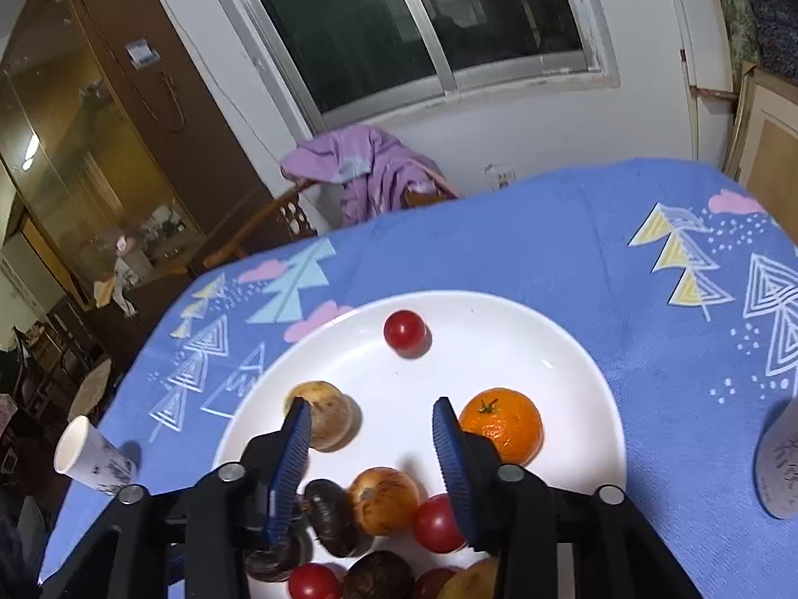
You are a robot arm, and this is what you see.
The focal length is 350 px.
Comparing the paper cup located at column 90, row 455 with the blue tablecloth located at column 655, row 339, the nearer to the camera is the blue tablecloth.
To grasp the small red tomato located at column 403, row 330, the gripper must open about 3.0 cm.
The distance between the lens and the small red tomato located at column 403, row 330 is 24.7 cm.
